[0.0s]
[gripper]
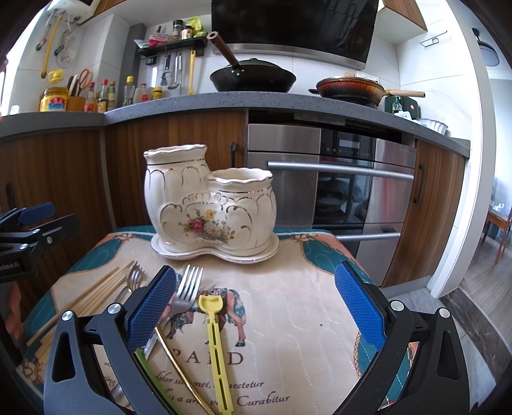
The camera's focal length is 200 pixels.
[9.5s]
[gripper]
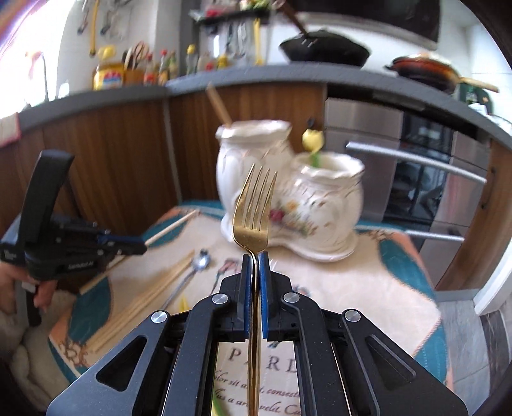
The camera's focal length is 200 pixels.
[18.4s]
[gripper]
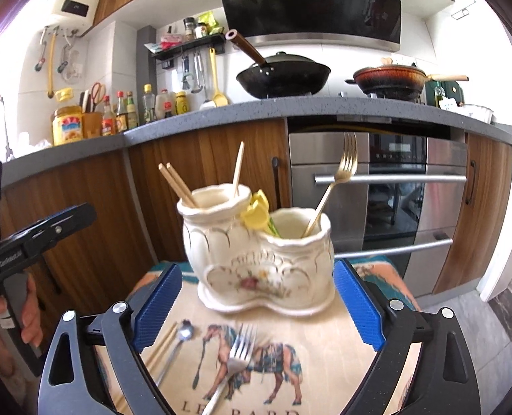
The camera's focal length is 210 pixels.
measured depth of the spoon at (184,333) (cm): 21.3
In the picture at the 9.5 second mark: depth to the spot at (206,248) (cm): 25.9
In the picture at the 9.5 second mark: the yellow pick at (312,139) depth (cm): 22.3
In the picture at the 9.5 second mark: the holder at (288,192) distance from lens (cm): 19.9
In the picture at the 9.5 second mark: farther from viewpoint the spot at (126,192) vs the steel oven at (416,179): steel oven at (416,179)
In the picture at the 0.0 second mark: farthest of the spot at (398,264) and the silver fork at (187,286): spot at (398,264)
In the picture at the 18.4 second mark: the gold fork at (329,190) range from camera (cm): 22.5
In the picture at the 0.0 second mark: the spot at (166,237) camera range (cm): 23.1
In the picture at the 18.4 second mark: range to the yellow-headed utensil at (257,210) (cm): 19.9
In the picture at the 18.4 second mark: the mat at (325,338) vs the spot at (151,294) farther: mat at (325,338)
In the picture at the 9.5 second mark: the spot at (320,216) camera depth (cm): 18.5
